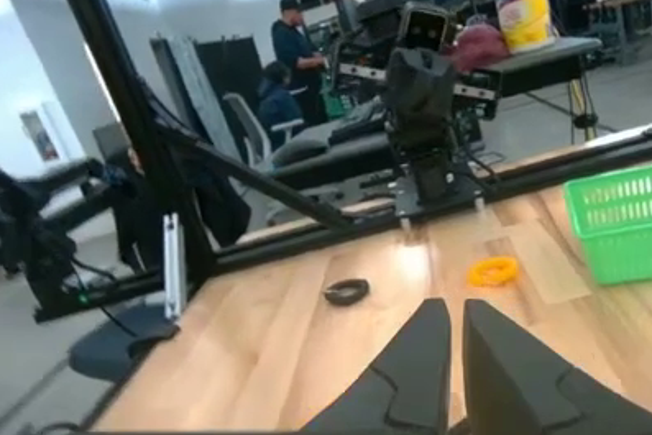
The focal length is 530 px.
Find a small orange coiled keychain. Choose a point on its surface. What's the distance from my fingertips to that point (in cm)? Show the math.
Where the fingertips would meet: pixel (456, 321), depth ≈ 10.9 cm
Small orange coiled keychain: pixel (493, 271), depth ≈ 55.6 cm
Forward = object depth - fingertip depth = 55.6 - 10.9 = 44.7 cm
Right of the fingertips ≈ 8.1 cm
Down from the fingertips ≈ 2.4 cm
Total distance = √(forward² + right² + down²) = √(44.7² + 8.1² + 2.4²) = 45.5 cm
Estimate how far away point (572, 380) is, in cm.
7.1
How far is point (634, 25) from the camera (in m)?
5.165
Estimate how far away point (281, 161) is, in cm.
114.4
